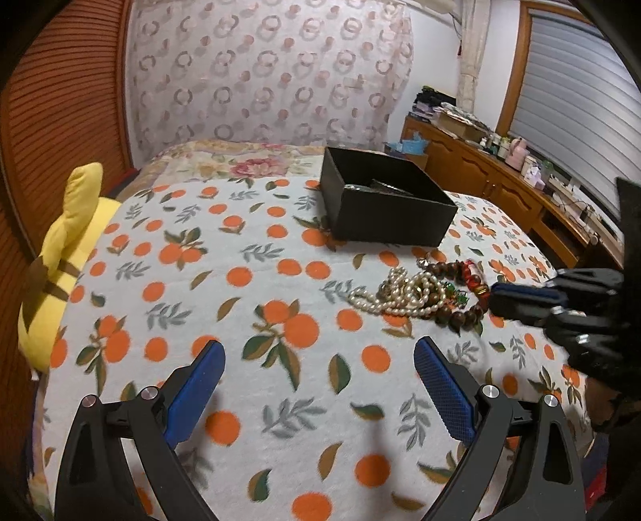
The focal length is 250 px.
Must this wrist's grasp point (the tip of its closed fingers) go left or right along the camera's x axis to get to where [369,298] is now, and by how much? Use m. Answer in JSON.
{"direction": "right", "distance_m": 0.040}

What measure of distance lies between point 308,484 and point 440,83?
8.812ft

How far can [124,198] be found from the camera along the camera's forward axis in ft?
2.107

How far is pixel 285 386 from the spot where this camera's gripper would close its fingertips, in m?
0.040

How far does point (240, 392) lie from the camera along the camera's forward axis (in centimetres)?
12.8

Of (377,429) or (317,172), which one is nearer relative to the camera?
(377,429)

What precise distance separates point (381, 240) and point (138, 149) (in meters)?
2.262

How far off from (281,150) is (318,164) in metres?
0.247

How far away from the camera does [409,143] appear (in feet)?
5.460

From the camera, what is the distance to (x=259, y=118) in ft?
5.435

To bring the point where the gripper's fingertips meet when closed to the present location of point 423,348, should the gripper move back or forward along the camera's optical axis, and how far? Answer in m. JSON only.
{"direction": "back", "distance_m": 0.028}

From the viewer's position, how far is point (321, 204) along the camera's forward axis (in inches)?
11.27

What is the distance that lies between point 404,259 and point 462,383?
0.580 feet

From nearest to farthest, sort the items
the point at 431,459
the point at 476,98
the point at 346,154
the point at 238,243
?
the point at 431,459 → the point at 238,243 → the point at 346,154 → the point at 476,98

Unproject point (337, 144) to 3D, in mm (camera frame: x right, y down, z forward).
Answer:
(155, -1146, 1981)

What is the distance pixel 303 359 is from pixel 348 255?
4.45 inches

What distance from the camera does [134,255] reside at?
0.613ft

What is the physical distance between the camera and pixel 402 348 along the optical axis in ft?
0.545

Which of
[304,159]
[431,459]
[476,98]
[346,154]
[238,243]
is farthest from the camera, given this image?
[476,98]

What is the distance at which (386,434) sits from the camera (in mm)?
121

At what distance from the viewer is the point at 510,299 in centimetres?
11.9

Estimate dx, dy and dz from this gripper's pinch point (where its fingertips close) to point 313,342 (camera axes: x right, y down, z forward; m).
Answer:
(-0.005, 0.011, 0.030)

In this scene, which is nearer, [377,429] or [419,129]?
[377,429]

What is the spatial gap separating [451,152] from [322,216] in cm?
176.0

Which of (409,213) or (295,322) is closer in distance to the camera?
(295,322)

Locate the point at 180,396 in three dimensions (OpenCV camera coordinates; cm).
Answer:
(-4.8, 4.3, 6.8)

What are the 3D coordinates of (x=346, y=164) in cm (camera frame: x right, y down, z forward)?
(3.4, -14.2, 30.2)
